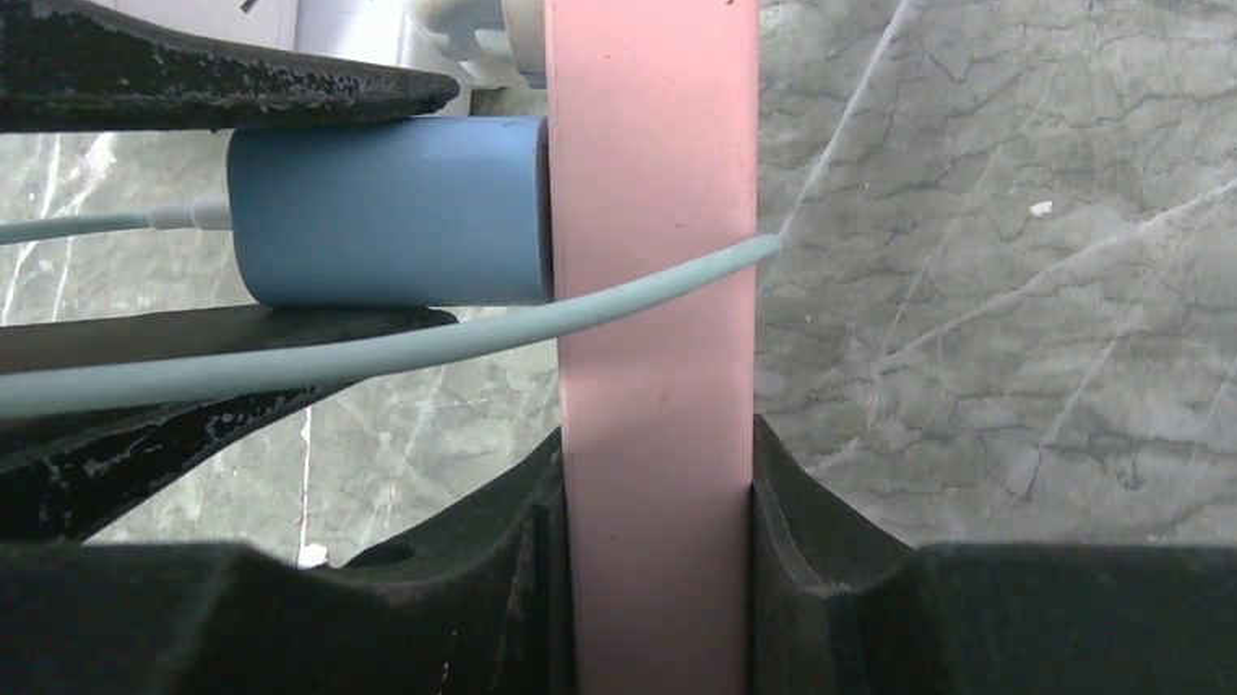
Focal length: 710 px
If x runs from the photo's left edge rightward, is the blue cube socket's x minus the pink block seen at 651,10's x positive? no
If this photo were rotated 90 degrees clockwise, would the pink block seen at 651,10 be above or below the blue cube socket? below
